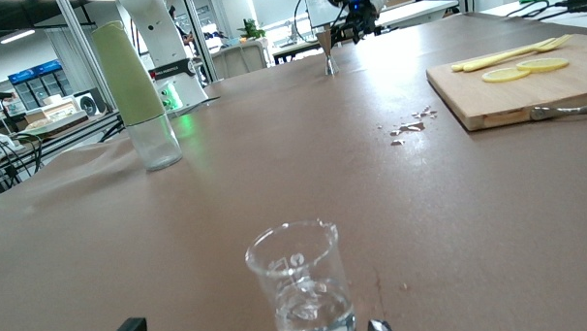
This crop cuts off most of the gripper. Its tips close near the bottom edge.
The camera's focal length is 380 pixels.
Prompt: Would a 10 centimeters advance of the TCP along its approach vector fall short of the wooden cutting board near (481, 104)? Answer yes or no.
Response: yes

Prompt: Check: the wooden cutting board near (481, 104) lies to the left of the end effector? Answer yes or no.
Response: no

